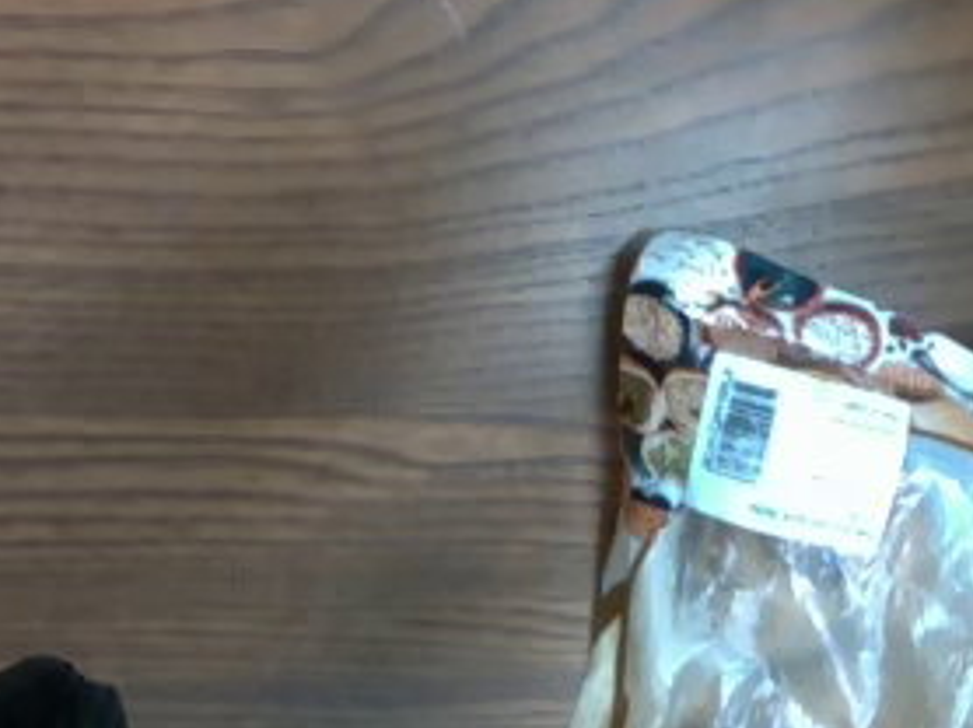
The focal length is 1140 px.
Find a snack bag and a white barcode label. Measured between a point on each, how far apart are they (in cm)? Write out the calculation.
Snack bag: at (904, 502), depth ≈ 27.2 cm
White barcode label: at (803, 435), depth ≈ 27.1 cm
Difference across the image ≈ 2.9 cm
Depth difference = 27.2 - 27.1 = 0.1 cm
Distance = sqrt(difference across the image^2 + depth difference^2) = sqrt(2.9^2 + 0.1^2) = 2.9 cm
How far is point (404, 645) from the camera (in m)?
0.310
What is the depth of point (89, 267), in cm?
29.8
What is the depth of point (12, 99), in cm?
29.4
